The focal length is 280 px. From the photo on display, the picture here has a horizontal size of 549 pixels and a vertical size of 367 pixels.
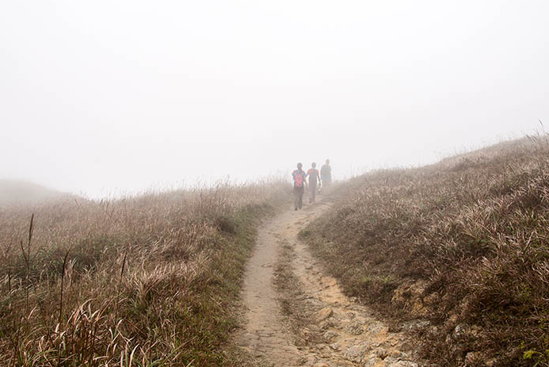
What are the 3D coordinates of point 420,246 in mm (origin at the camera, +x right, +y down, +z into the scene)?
(3022, 1315, 5891)

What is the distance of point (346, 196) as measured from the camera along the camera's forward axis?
15.4 metres

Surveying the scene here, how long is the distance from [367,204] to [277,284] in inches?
192

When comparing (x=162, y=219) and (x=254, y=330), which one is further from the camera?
(x=162, y=219)

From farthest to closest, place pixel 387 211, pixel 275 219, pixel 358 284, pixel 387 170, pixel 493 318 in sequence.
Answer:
pixel 387 170
pixel 275 219
pixel 387 211
pixel 358 284
pixel 493 318

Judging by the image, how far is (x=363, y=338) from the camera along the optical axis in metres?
4.69

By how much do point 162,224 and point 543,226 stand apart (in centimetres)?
890

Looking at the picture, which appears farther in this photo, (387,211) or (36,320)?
(387,211)

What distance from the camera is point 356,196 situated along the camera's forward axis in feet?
41.6

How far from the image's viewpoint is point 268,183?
76.6 feet

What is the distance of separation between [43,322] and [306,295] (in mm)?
4866

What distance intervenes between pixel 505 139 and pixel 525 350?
22.5 meters

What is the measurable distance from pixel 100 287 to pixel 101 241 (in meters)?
3.26

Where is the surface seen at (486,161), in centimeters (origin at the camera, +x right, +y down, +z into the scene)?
(794, -80, 1065)

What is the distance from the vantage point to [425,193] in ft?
29.5

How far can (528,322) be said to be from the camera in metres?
3.25

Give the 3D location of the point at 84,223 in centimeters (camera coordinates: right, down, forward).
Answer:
(-630, 133, 934)

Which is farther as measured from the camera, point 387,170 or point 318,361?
point 387,170

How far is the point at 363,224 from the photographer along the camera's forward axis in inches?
344

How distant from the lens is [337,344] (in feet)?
15.2

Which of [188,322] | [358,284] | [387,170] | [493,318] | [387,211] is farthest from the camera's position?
[387,170]

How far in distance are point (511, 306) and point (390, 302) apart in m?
2.05

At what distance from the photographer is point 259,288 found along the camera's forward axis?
6879 millimetres
